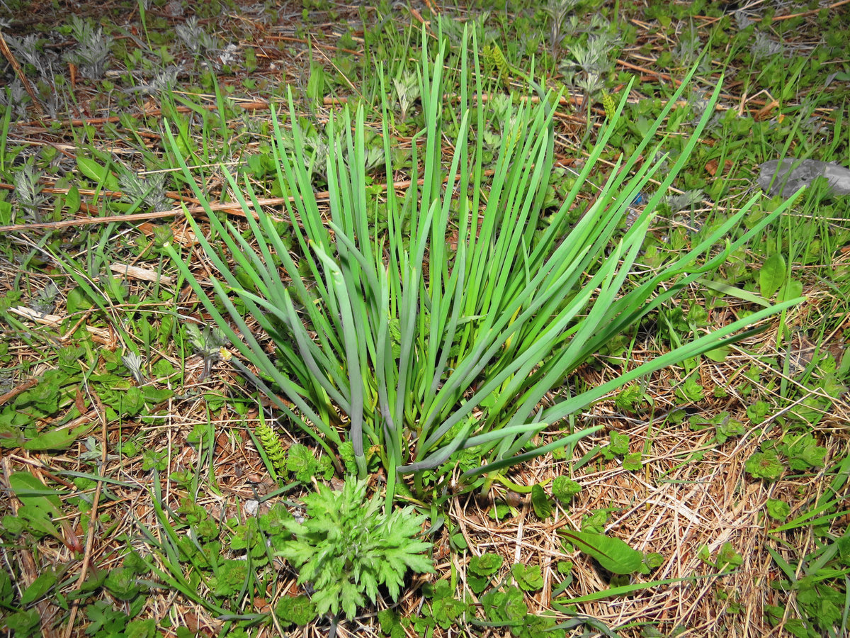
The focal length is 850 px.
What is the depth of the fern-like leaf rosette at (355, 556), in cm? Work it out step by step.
Endpoints: (299, 583), (410, 507)
Real size ≈ 7.3 cm
Apparent size = √((410 - 299)² + (583 - 507)²) = 135 px
Distance from the camera = focal length × real size / apparent size = 850 × 7.3 / 135 = 46.0 cm
